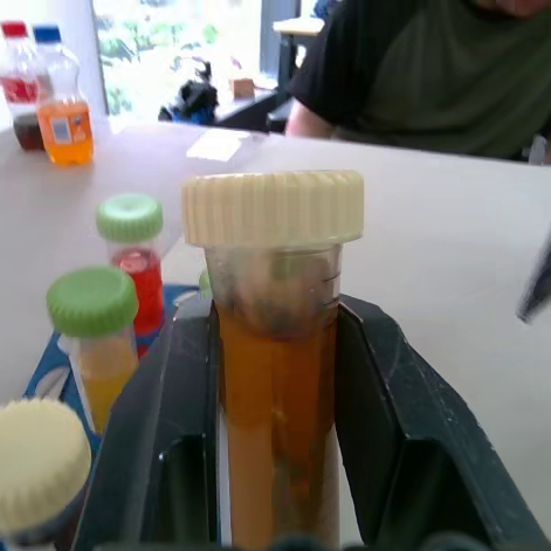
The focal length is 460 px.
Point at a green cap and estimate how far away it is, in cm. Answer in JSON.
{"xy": [91, 301], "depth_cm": 18.1}
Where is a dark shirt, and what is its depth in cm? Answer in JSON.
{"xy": [456, 76], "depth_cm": 81.9}
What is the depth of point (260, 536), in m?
0.093
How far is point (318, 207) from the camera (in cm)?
7.0
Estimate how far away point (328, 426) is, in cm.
8.7
